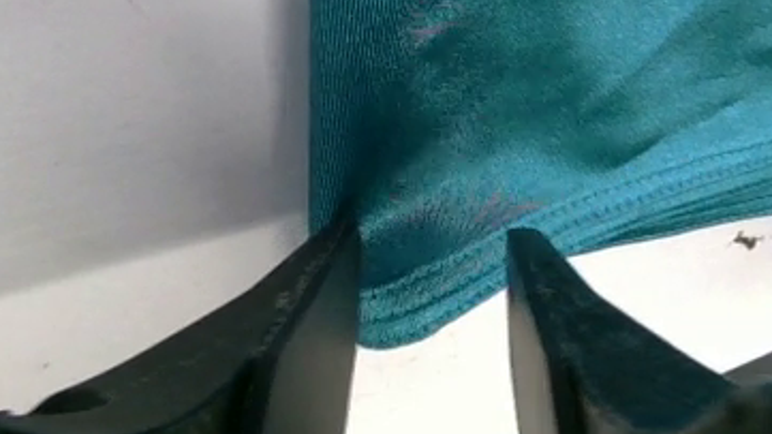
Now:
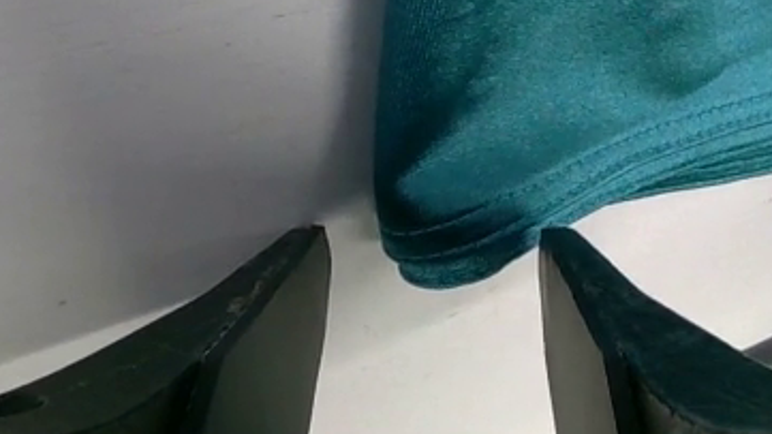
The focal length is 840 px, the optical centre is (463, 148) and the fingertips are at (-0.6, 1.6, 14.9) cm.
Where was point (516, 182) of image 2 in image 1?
[457, 249]
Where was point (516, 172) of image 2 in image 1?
[455, 241]
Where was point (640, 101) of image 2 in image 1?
[573, 174]
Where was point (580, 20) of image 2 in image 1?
[508, 113]
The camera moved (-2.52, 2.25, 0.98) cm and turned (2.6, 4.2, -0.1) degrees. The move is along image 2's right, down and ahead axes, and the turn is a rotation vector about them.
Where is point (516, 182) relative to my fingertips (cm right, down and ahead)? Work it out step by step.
Same point in image 1: (457, 249)
Lens distortion: small
Corrected for the turn = (457, 249) rotated by (-2.6, -4.2, 0.1) degrees = (395, 288)
Parallax in x = 395 - 516 = -121 px
Pixels from centre = 395 - 463 = -68 px
Depth = (focal length * move right - pixels from centre * move ahead) / parallax = (840 * (-2.52) - (-68) * 0.98) / (-121) = (-2116.8 - (-66.64)) / (-121) = -2050.16 / (-121) = 16.9 cm
Right of the camera = (x - centre x) * depth / focal length = (516 - 463) * 16.9 / 840 = 1.1 cm
Down from the camera = (y - centre y) * depth / focal length = (182 - 148) * 16.9 / 840 = 0.7 cm
From the fingertips = (right, down, depth) - fingertips = (1.1, 0.7, 16.9) - (-0.6, 1.6, 14.9) = (1.7, -0.9, 2.0) cm
Would closing now pinch that exact spot? no
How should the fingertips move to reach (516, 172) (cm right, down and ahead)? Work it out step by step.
Same point in image 1: (455, 241)
Lens distortion: small
Corrected for the turn = (455, 241) rotated by (-2.6, -4.2, 0.1) degrees = (393, 280)
Parallax in x = 393 - 516 = -123 px
Pixels from centre = 393 - 463 = -70 px
Depth = (focal length * move right - pixels from centre * move ahead) / parallax = (840 * (-2.52) - (-70) * 0.98) / (-123) = (-2116.8 - (-68.6)) / (-123) = -2048.2 / (-123) = 16.7 cm
Right of the camera = (x - centre x) * depth / focal length = (516 - 463) * 16.7 / 840 = 1.1 cm
Down from the camera = (y - centre y) * depth / focal length = (172 - 148) * 16.7 / 840 = 0.5 cm
From the fingertips = (right, down, depth) - fingertips = (1.1, 0.5, 16.7) - (-0.6, 1.6, 14.9) = (1.7, -1.1, 1.8) cm
Would closing now pinch that exact spot? no
